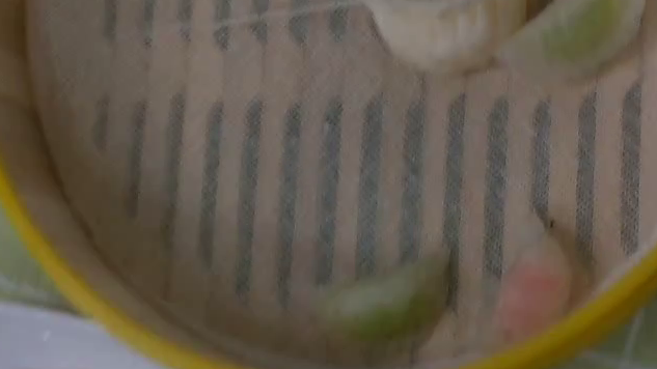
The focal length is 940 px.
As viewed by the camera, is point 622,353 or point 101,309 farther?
point 622,353

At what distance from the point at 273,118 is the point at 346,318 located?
0.07 m

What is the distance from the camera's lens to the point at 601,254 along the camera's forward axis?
0.890 ft

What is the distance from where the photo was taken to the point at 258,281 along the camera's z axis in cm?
30.9

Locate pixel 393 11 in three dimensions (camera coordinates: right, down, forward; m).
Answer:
(0.021, -0.056, 0.310)

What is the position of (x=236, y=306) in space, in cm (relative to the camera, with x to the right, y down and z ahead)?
(-3.0, 4.0, 30.7)

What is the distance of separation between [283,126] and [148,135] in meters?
0.05

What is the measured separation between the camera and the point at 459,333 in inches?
11.08

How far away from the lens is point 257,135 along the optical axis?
0.32m

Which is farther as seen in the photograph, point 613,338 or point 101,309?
point 613,338

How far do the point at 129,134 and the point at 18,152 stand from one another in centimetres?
4.0

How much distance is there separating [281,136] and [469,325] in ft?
0.30

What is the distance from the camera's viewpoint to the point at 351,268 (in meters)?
0.30

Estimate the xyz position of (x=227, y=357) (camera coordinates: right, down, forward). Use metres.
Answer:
(-0.030, 0.051, 0.280)

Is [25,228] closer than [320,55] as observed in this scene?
Yes

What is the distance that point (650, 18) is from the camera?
0.29 m

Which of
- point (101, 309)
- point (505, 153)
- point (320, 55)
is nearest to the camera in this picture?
point (101, 309)

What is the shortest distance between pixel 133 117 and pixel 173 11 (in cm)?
3.9

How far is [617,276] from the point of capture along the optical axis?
0.25 meters

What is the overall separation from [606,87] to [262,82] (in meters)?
0.11

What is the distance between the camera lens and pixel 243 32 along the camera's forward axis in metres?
0.33

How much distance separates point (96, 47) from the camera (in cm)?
33.7

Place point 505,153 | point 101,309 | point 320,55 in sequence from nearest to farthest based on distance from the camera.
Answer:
1. point 101,309
2. point 505,153
3. point 320,55
